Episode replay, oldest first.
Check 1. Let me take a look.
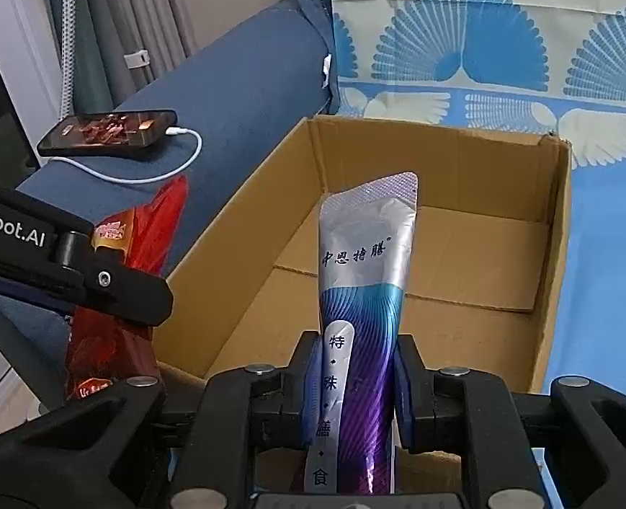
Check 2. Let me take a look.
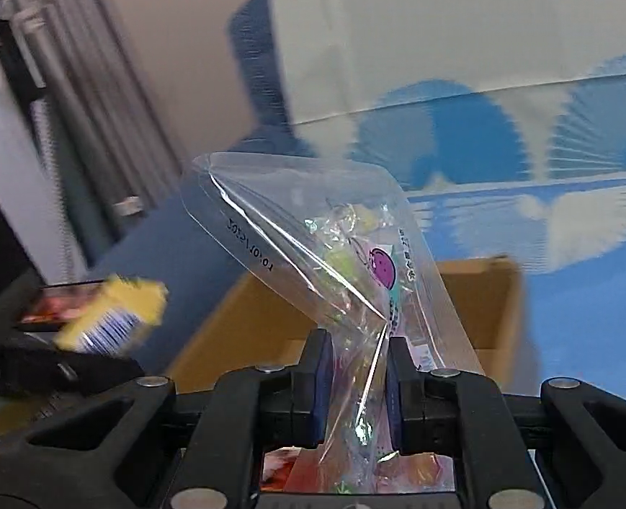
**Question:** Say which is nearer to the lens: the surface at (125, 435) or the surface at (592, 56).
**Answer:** The surface at (125, 435)

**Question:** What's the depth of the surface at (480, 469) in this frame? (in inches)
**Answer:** ~2.5 inches

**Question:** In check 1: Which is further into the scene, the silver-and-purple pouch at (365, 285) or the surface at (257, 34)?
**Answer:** The surface at (257, 34)

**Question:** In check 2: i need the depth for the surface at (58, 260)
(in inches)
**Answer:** ~48.9 inches

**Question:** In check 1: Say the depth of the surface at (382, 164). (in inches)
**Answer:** ~22.7 inches

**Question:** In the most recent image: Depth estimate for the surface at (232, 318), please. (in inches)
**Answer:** ~21.1 inches

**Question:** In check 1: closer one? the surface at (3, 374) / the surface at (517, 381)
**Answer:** The surface at (517, 381)

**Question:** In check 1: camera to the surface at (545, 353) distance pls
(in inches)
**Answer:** ~11.8 inches

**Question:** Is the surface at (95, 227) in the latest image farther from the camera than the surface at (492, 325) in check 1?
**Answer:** Yes

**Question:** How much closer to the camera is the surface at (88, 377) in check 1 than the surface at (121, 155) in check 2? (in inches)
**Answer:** 35.3 inches

